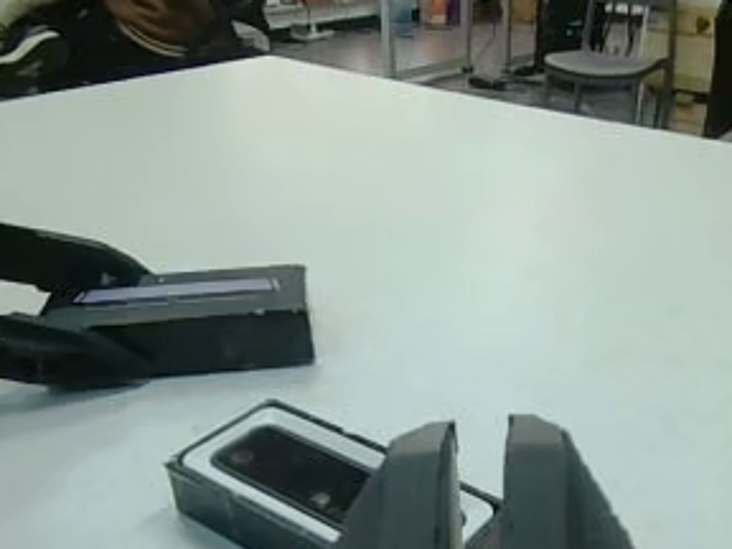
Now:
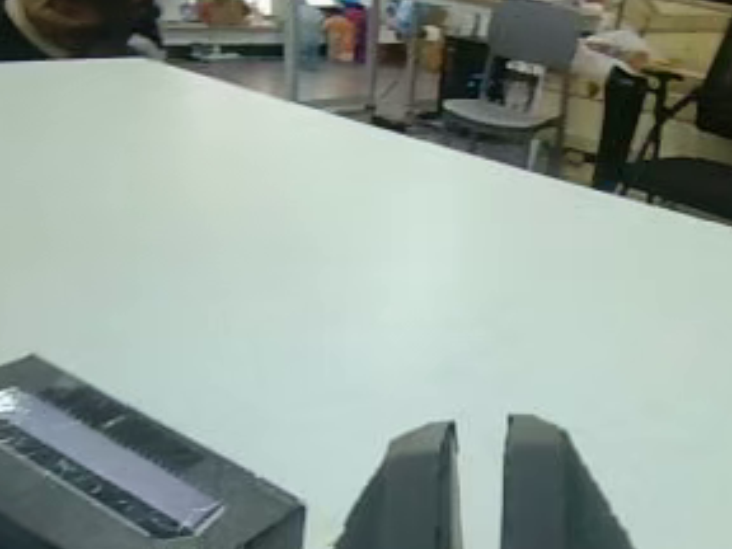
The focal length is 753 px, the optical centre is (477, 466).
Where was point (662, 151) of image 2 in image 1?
out of view
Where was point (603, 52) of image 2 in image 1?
out of view
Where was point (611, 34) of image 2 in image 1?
out of view
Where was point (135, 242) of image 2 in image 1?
[307, 244]
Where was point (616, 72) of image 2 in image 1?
[727, 4]
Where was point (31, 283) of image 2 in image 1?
hidden
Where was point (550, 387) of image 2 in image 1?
[727, 361]
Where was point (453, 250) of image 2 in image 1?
[602, 223]
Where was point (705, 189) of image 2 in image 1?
out of view
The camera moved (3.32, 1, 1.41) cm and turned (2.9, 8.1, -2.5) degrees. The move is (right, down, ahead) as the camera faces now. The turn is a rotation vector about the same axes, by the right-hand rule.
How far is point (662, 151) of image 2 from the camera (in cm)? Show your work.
Match in image 1: out of view, so can't triangulate
Depth ≈ 266.8 cm
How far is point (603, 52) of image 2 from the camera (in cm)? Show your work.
Match in image 1: out of view, so can't triangulate
Depth ≈ 261.9 cm
